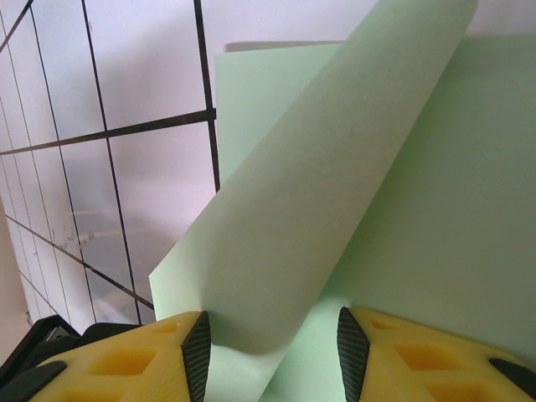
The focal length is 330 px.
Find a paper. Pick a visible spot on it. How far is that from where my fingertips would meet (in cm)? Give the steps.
Where the fingertips would meet: pixel (275, 326), depth ≈ 9.3 cm
Paper: pixel (254, 263), depth ≈ 8.8 cm
Forward = object depth - fingertip depth = 8.8 - 9.3 = -0.5 cm
Right of the fingertips ≈ -0.6 cm
Down from the fingertips ≈ -1.9 cm
Distance = √(forward² + right² + down²) = √((-0.5)² + (-0.6)² + (-1.9)²) = 2.1 cm
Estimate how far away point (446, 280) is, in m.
0.073
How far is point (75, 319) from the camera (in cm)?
34.2
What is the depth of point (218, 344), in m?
0.101
